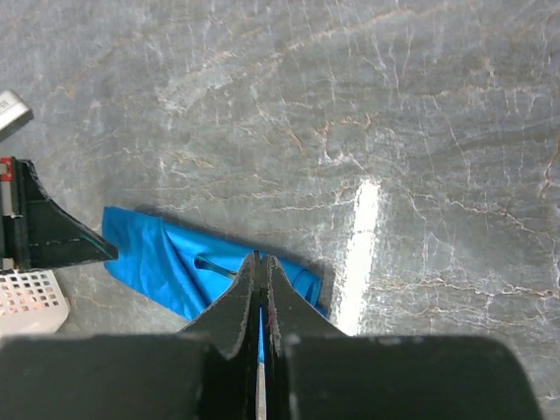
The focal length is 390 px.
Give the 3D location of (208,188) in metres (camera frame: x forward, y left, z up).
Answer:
(0.354, 0.066, 0.019)

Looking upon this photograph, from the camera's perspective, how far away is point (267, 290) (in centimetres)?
11.0

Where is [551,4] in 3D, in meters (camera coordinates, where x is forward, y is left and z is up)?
(0.208, -0.144, 0.109)

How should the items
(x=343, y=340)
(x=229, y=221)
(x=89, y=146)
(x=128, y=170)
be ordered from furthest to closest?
(x=89, y=146)
(x=128, y=170)
(x=229, y=221)
(x=343, y=340)

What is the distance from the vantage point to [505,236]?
227 millimetres

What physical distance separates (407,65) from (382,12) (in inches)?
1.61

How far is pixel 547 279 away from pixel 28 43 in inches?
25.34

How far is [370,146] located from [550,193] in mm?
107

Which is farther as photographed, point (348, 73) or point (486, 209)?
point (348, 73)

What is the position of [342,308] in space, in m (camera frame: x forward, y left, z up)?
(0.289, -0.047, -0.073)

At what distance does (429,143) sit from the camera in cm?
24.6

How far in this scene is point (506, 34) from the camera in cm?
21.9

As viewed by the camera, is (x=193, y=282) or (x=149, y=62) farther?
(x=149, y=62)

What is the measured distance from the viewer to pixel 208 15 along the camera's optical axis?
0.337m

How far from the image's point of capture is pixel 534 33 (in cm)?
21.2

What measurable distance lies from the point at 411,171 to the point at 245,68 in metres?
0.161

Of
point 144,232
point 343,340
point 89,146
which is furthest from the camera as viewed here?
point 89,146

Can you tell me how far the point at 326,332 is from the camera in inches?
3.19

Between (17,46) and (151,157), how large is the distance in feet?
1.110

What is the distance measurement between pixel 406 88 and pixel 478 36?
0.047 meters

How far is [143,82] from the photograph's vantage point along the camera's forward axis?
0.391m

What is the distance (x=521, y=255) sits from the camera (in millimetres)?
224

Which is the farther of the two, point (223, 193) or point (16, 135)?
point (16, 135)
